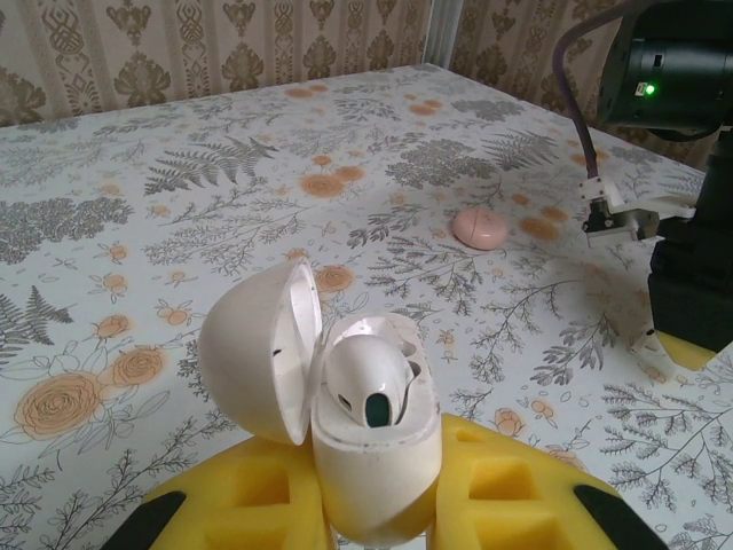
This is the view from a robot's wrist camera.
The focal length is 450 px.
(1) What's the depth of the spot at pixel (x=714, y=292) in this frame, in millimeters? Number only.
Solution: 264
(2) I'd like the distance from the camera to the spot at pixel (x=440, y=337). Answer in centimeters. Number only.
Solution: 31.2
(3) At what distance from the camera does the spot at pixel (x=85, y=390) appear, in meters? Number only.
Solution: 0.248
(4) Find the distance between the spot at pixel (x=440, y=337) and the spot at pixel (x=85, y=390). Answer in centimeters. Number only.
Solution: 22.0
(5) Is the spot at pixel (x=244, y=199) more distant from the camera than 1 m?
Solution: No
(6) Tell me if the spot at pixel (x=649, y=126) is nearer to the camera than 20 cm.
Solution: No
